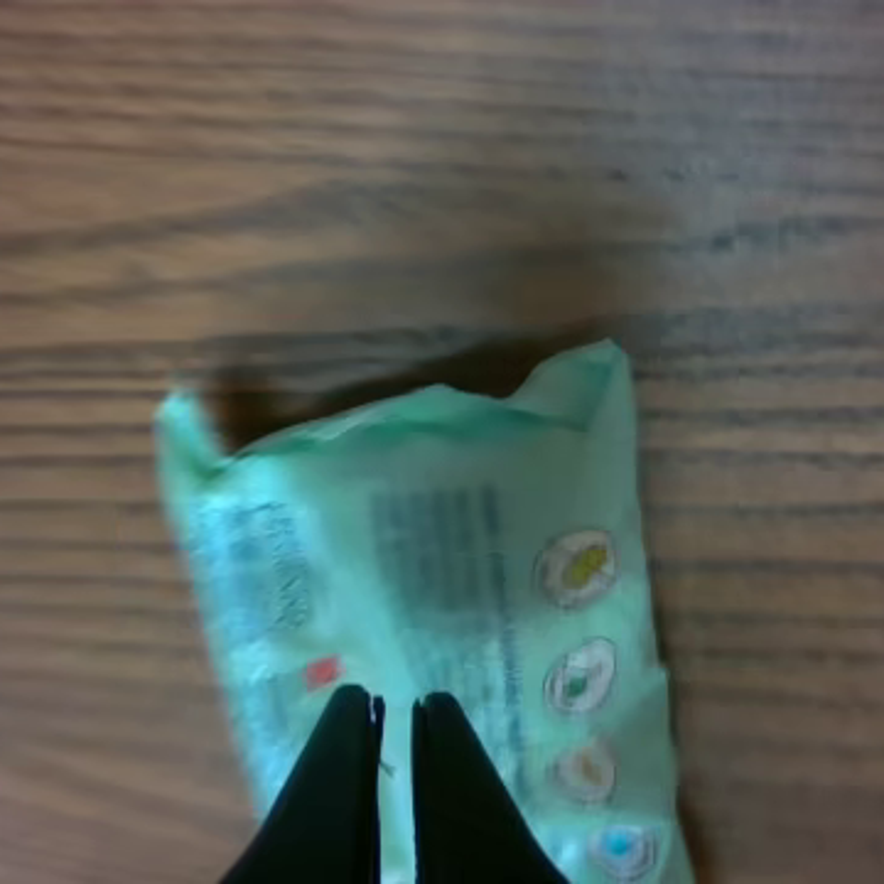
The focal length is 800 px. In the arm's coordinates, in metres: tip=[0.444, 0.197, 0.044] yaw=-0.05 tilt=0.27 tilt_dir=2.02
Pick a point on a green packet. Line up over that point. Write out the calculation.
Green packet: at (411, 536)
Going straight down, the gripper lands at: (446, 613)
Error right in the picture ~ -0.006 m
Error up in the picture ~ 0.013 m
Picture right, in the arm's axes = (cos(yaw), sin(yaw)) = (cos(-0.05), sin(-0.05)) = (0.999, -0.050)
Picture up, in the arm's axes = (-sin(yaw), cos(yaw)) = (0.050, 0.999)
Move = error right * picture right + error up * picture up = -0.006 * (0.999, -0.050) + 0.013 * (0.050, 0.999) = (-0.005, 0.013) m
Goal = tip + move = (0.444, 0.197) + (-0.005, 0.013) = (0.439, 0.210) m
Length of the move = sqrt((-0.005)**2 + 0.013**2) = 0.014 m
Lined up already (within 0.02 m)? 0.014 < 0.02, so yes
